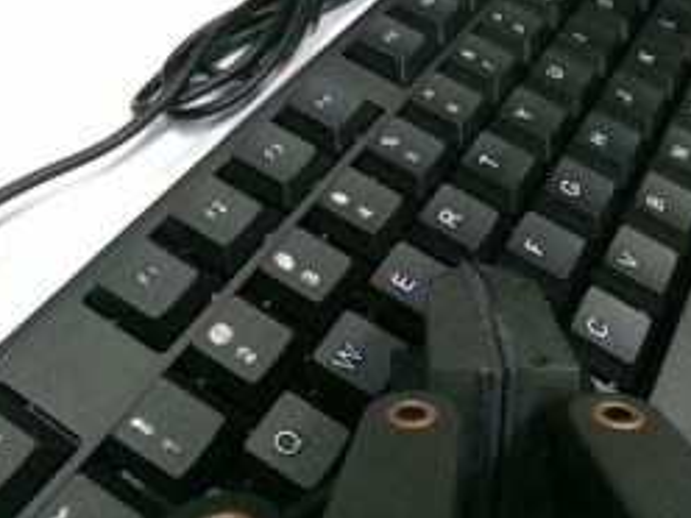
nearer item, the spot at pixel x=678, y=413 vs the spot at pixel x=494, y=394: spot at pixel x=494, y=394
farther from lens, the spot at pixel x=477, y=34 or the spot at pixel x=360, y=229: spot at pixel x=477, y=34
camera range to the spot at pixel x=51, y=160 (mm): 162
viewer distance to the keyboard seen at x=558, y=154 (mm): 145
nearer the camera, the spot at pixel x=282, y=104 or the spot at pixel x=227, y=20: spot at pixel x=282, y=104
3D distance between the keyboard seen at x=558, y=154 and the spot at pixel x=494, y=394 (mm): 89
